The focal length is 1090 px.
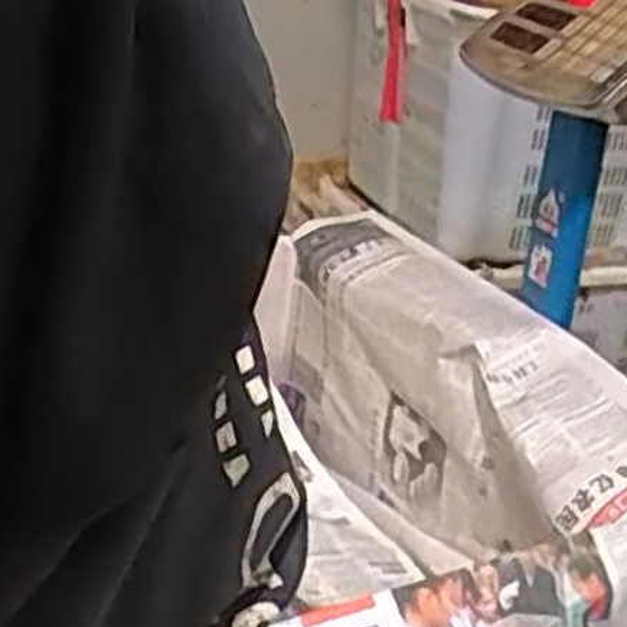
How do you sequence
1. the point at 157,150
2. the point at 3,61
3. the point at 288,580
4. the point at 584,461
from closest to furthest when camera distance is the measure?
the point at 3,61 < the point at 157,150 < the point at 288,580 < the point at 584,461

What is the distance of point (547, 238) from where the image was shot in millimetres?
991

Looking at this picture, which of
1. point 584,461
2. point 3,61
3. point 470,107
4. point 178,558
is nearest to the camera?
point 3,61

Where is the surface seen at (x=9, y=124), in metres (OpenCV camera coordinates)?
(-0.052, -0.033, 0.190)

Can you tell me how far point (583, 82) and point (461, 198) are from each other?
0.64 metres

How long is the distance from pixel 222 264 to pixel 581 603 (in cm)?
54.0

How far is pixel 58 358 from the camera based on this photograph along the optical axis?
203 mm

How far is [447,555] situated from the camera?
41.17 inches

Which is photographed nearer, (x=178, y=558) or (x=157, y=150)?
(x=157, y=150)

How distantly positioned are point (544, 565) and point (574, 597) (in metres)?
0.03

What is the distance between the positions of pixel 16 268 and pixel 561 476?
71.8 cm

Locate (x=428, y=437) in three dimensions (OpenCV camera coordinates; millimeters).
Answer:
(110, 118, 1053)

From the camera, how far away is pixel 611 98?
84.3cm

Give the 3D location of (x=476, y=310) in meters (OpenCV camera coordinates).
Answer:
(0.152, -0.003, 1.018)

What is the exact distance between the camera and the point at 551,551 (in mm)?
696

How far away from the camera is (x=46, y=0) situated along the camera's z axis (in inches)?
7.38

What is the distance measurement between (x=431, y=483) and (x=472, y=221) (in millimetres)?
543

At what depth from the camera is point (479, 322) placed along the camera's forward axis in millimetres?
1001

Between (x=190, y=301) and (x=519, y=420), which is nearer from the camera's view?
(x=190, y=301)

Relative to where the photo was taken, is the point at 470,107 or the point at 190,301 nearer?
the point at 190,301

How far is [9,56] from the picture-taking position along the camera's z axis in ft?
0.61

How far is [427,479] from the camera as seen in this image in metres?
1.06

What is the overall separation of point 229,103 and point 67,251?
47 millimetres
